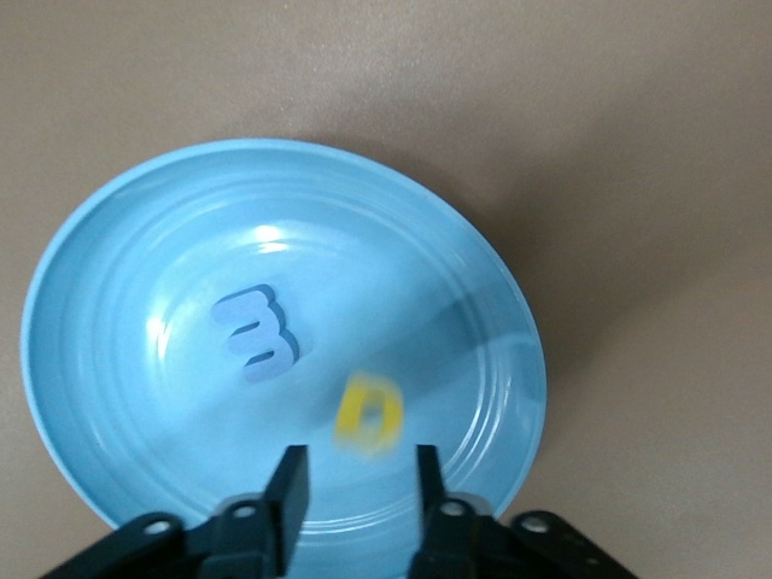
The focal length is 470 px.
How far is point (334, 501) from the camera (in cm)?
21.1
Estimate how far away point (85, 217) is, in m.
0.159
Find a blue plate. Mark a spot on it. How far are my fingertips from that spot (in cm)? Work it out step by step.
Where the fingertips would meet: at (360, 471), depth: about 16.4 cm
Blue plate: at (210, 300), depth: about 18.4 cm
Forward = object depth - fingertip depth = 18.4 - 16.4 = 2.0 cm
Right of the fingertips: about -6.1 cm
Down from the fingertips: about -6.0 cm
Total distance = sqrt(forward^2 + right^2 + down^2) = sqrt(2.0^2 + (-6.1)^2 + (-6.0)^2) = 8.8 cm
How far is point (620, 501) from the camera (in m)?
0.219
